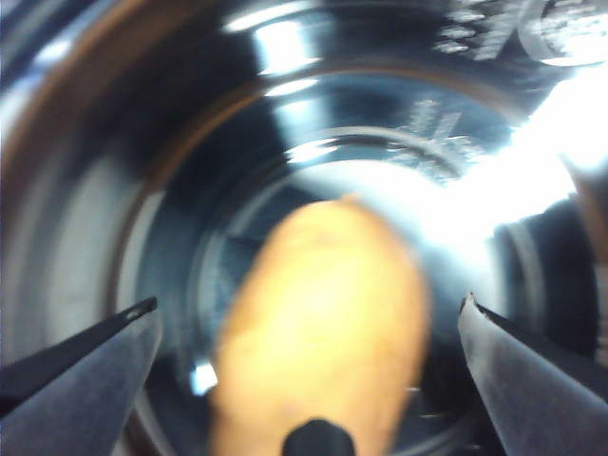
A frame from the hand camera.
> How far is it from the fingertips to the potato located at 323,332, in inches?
approximately 1 inch
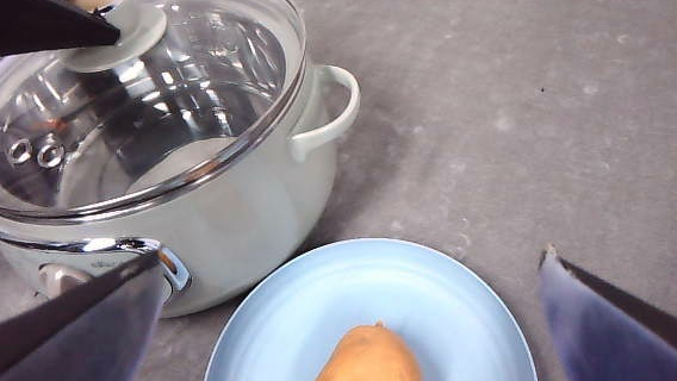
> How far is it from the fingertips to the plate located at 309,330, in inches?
approximately 10 inches
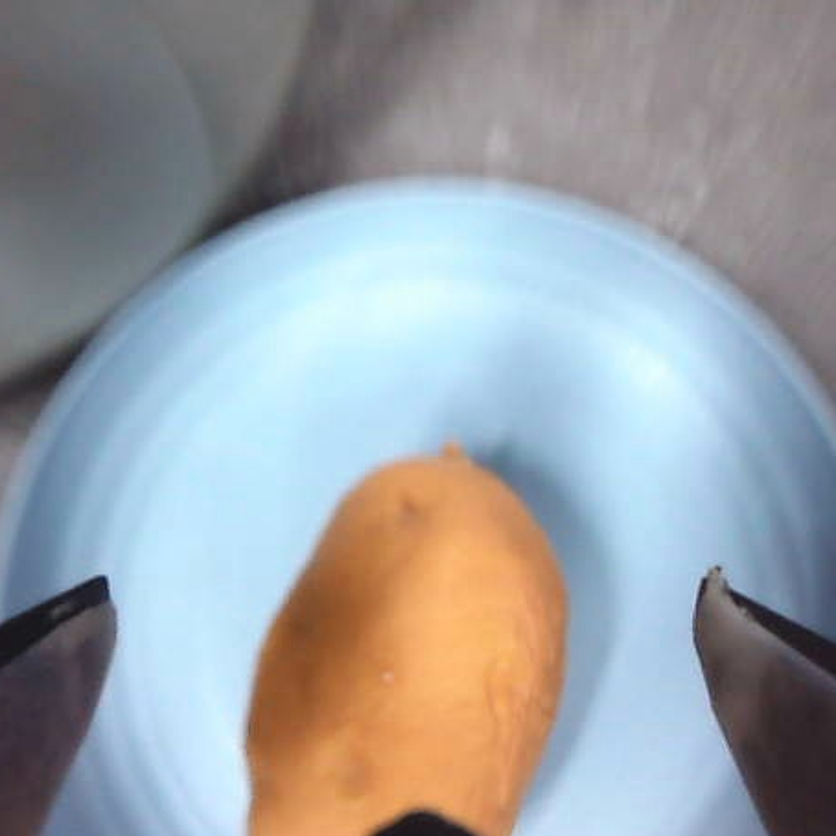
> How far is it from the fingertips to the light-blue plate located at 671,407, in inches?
approximately 4 inches
